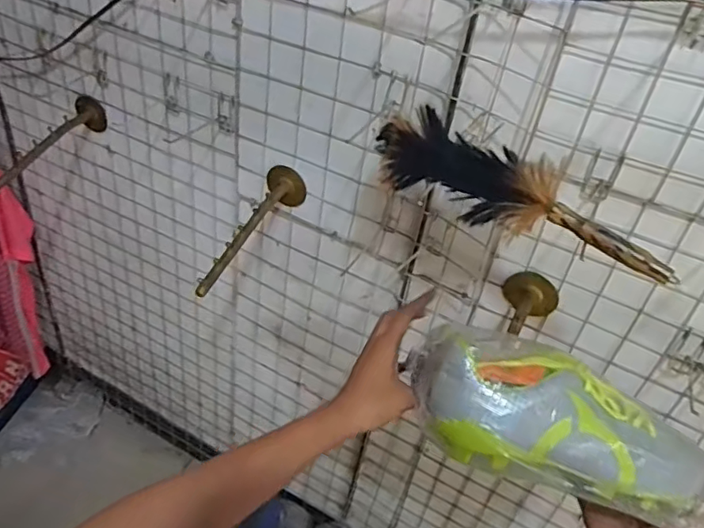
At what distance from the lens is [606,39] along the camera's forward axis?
2.000 ft

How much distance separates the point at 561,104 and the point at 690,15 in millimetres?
149

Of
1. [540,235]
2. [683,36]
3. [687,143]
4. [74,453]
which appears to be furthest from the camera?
[74,453]

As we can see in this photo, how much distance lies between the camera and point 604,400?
50.8cm

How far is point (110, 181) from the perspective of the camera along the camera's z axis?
1.161m

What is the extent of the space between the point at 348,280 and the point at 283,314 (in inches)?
7.60

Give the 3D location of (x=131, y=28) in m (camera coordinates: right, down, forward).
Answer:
(-0.365, -0.387, 0.903)

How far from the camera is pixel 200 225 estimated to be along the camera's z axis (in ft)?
3.614

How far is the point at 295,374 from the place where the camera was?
1213 mm

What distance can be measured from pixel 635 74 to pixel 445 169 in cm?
22.2

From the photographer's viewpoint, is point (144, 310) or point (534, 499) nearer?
point (534, 499)

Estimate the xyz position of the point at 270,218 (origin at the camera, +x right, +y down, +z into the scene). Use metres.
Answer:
(-0.145, -0.082, 0.998)

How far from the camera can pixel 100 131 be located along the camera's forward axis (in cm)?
106.8

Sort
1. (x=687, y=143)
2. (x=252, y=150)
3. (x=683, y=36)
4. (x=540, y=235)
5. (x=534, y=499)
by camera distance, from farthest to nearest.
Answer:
(x=534, y=499) → (x=252, y=150) → (x=540, y=235) → (x=687, y=143) → (x=683, y=36)

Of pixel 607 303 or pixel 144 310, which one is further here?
pixel 144 310

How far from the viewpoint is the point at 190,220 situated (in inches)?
43.52

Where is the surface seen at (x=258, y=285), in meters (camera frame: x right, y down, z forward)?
(-0.186, 0.040, 1.127)

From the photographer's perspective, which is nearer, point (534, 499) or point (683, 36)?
point (683, 36)

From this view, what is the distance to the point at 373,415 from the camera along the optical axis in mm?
508

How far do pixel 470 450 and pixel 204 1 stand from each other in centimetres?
69.3

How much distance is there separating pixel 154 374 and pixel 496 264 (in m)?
1.034

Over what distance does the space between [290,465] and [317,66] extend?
0.541m

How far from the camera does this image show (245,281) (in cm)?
113.9
